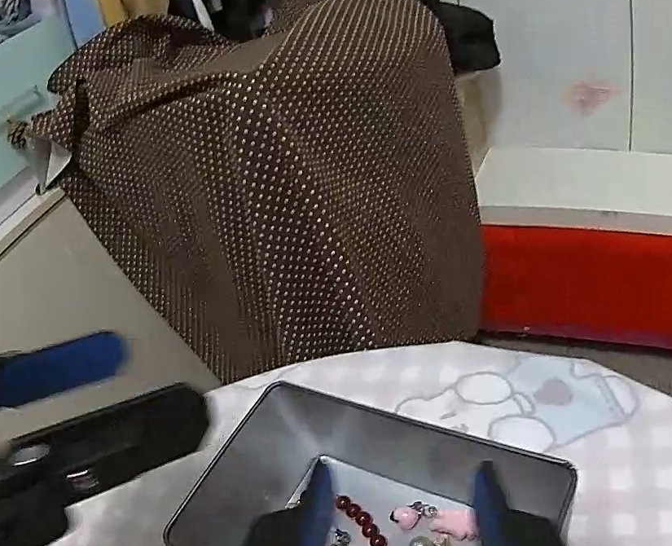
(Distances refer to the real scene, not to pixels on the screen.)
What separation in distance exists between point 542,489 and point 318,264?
48.3 centimetres

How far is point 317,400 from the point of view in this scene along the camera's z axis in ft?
0.715

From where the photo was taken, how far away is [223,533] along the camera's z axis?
0.676ft

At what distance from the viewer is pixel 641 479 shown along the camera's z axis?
0.196 metres

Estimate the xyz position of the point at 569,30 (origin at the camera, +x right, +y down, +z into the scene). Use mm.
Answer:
(502, -575, 965)

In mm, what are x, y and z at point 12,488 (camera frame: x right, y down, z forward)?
(-66, 39, 78)

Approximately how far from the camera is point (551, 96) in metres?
1.083

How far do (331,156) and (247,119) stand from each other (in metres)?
0.121

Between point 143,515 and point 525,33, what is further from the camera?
point 525,33

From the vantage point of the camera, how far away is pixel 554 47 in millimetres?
1006

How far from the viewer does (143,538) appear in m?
0.258

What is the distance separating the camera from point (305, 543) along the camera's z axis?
3.31 inches

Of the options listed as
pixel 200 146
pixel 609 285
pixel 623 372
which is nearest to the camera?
pixel 200 146

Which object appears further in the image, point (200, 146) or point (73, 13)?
point (73, 13)

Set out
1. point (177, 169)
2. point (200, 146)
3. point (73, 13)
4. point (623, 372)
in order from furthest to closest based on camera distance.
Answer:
point (623, 372) → point (73, 13) → point (177, 169) → point (200, 146)

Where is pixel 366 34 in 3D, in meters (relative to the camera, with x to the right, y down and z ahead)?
(0.035, -0.351, 0.680)

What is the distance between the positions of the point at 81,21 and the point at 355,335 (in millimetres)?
780

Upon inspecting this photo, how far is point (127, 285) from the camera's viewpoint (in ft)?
2.954

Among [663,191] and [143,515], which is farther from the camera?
[663,191]

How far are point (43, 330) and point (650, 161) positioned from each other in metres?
1.296

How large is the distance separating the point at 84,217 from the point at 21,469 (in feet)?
2.726

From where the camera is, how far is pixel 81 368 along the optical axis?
169mm

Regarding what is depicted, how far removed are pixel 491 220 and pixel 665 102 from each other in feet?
1.744
